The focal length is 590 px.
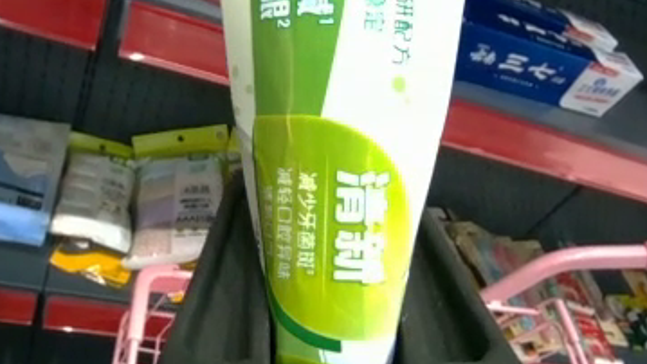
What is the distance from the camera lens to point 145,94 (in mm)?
829

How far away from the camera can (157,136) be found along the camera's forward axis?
0.849m

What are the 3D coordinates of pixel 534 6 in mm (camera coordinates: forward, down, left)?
(618, -172, -204)

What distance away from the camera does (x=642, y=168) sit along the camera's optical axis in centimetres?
63.0

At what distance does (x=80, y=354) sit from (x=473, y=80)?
0.841 meters

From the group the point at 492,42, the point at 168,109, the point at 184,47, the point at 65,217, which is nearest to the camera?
the point at 184,47

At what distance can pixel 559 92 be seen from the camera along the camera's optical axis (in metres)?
0.605

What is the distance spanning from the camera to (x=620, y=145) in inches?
24.30

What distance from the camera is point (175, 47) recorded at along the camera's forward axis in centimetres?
42.7

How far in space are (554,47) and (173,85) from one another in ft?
1.613

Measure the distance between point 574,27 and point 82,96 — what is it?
62.3 centimetres

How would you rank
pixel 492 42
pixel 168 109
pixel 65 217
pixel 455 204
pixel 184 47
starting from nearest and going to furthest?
pixel 184 47, pixel 492 42, pixel 65 217, pixel 168 109, pixel 455 204

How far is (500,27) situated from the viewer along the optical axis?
1.749 feet

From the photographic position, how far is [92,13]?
404mm

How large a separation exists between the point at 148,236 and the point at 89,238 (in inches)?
2.85

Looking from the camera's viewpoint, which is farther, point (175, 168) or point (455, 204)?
point (455, 204)

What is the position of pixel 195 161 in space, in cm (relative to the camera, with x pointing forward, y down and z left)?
(81.9, -2.8, 18.2)

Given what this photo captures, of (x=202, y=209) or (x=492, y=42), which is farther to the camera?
(x=202, y=209)

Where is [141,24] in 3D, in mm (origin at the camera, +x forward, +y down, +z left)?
(414, -111, 130)

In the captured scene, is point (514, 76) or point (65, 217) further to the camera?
point (65, 217)

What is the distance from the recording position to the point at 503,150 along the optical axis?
569 mm

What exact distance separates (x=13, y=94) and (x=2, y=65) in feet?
0.151

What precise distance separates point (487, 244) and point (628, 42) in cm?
36.6
